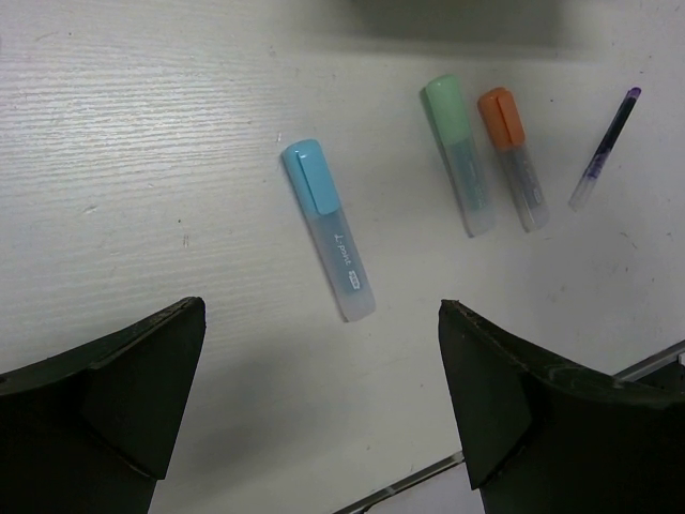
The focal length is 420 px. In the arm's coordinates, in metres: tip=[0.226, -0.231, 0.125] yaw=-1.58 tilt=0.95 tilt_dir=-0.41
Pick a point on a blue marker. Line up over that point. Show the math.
Blue marker: pixel (303, 157)
Where the gripper would land: (234, 283)
Gap right in the picture ≈ 0.036 m
Gap up in the picture ≈ 0.072 m
Picture right, in the arm's axes = (cos(yaw), sin(yaw)) = (cos(-1.58), sin(-1.58)) = (-0.009, -1.000)
Picture up, in the arm's axes = (-sin(yaw), cos(yaw)) = (1.000, -0.009)
Move = gap right * picture right + gap up * picture up = 0.036 * (-0.009, -1.000) + 0.072 * (1.000, -0.009) = (0.072, -0.037) m
Target = tip + move = (0.226, -0.231) + (0.072, -0.037) = (0.298, -0.268) m
Distance to move = sqrt(0.072^2 + (-0.037)^2) = 0.081 m
Lined up before moving (within 0.02 m)? 0.081 >= 0.02, so no
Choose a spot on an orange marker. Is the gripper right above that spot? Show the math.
Orange marker: pixel (498, 109)
Where the gripper would land: (234, 283)
Gap right in the picture ≈ 0.192 m
Gap up in the picture ≈ 0.123 m
Picture right, in the arm's axes = (cos(yaw), sin(yaw)) = (cos(-1.58), sin(-1.58)) = (-0.009, -1.000)
Picture up, in the arm's axes = (-sin(yaw), cos(yaw)) = (1.000, -0.009)
Move = gap right * picture right + gap up * picture up = 0.192 * (-0.009, -1.000) + 0.123 * (1.000, -0.009) = (0.121, -0.193) m
Target = tip + move = (0.226, -0.231) + (0.121, -0.193) = (0.347, -0.424) m
Distance to move = sqrt(0.121^2 + (-0.193)^2) = 0.228 m
Lined up (within 0.02 m)? 0.228 >= 0.02, so no
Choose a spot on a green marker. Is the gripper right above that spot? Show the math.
Green marker: pixel (443, 95)
Where the gripper would land: (234, 283)
Gap right in the picture ≈ 0.138 m
Gap up in the picture ≈ 0.124 m
Picture right, in the arm's axes = (cos(yaw), sin(yaw)) = (cos(-1.58), sin(-1.58)) = (-0.009, -1.000)
Picture up, in the arm's axes = (-sin(yaw), cos(yaw)) = (1.000, -0.009)
Move = gap right * picture right + gap up * picture up = 0.138 * (-0.009, -1.000) + 0.124 * (1.000, -0.009) = (0.123, -0.139) m
Target = tip + move = (0.226, -0.231) + (0.123, -0.139) = (0.349, -0.370) m
Distance to move = sqrt(0.123^2 + (-0.139)^2) = 0.186 m
Lined up (within 0.02 m)? 0.186 >= 0.02, so no
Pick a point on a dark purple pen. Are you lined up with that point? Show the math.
Dark purple pen: pixel (579, 198)
Where the gripper would land: (234, 283)
Gap right in the picture ≈ 0.314 m
Gap up in the picture ≈ 0.065 m
Picture right, in the arm's axes = (cos(yaw), sin(yaw)) = (cos(-1.58), sin(-1.58)) = (-0.009, -1.000)
Picture up, in the arm's axes = (-sin(yaw), cos(yaw)) = (1.000, -0.009)
Move = gap right * picture right + gap up * picture up = 0.314 * (-0.009, -1.000) + 0.065 * (1.000, -0.009) = (0.062, -0.315) m
Target = tip + move = (0.226, -0.231) + (0.062, -0.315) = (0.288, -0.546) m
Distance to move = sqrt(0.062^2 + (-0.315)^2) = 0.321 m
Lined up (within 0.02 m)? 0.321 >= 0.02, so no
